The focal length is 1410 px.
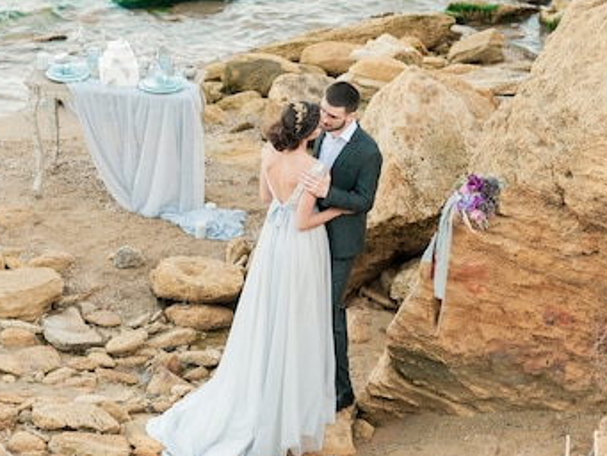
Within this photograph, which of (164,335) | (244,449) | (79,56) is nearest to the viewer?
(244,449)

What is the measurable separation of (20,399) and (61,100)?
13.8 feet

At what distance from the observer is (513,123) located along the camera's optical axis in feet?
24.5

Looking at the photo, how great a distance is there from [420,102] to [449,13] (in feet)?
29.9

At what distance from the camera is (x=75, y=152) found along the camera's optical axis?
12.6m

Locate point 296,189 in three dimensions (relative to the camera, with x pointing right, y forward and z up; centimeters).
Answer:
(-4, 726, 20)

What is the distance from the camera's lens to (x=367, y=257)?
9378 mm

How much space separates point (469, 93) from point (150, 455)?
13.6ft

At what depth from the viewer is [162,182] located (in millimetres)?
11159

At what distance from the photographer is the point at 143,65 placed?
38.0 ft

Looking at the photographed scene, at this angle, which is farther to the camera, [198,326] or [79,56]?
[79,56]

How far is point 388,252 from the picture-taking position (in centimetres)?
942

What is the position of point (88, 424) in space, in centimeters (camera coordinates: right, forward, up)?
(-117, 761, -107)

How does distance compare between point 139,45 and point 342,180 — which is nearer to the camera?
point 342,180

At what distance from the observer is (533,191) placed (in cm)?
718

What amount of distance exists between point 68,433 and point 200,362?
1.53 m

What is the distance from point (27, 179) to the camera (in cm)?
1196

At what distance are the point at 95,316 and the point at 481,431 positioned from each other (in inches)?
120

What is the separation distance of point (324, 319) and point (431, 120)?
2.35m

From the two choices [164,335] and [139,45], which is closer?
[164,335]

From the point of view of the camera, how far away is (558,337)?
734cm

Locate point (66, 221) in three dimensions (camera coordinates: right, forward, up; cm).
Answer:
(-186, 1100, 5)

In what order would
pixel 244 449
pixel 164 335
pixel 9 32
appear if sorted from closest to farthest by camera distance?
pixel 244 449, pixel 164 335, pixel 9 32
